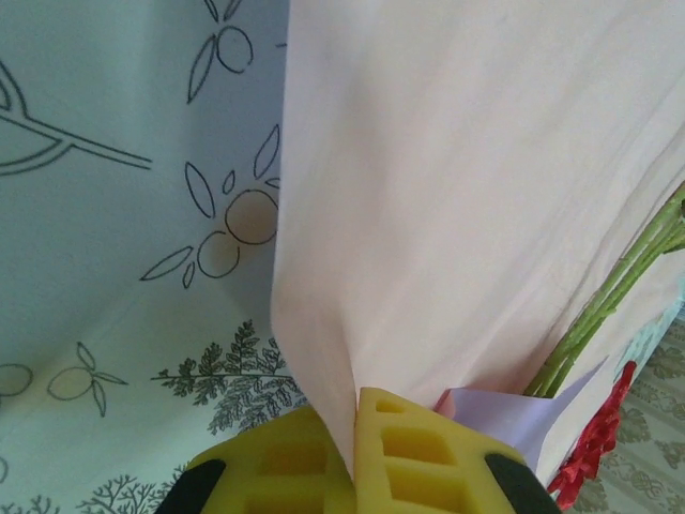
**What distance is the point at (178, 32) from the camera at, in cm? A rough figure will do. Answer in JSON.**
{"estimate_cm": 6}

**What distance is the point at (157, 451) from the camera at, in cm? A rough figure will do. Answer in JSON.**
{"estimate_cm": 9}

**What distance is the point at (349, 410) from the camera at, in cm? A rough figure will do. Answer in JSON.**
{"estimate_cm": 8}

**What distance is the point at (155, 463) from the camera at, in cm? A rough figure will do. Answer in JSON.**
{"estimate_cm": 9}

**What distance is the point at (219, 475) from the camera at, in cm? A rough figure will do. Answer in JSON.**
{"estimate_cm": 6}

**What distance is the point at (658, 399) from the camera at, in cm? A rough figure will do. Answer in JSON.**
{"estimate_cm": 73}

